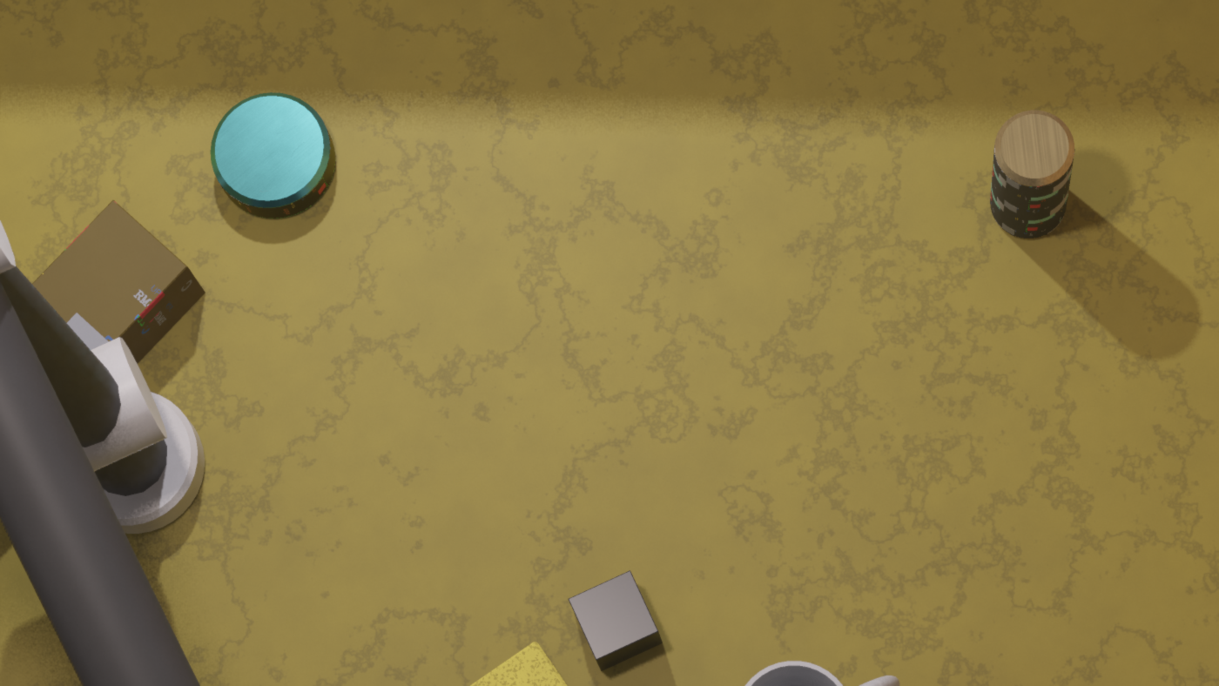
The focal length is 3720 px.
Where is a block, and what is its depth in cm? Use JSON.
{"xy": [616, 621], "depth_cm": 250.1}
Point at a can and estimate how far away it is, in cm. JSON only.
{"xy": [1031, 173], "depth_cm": 246.6}
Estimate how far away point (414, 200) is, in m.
2.635
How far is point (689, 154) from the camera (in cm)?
262.8
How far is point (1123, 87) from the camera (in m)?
2.616
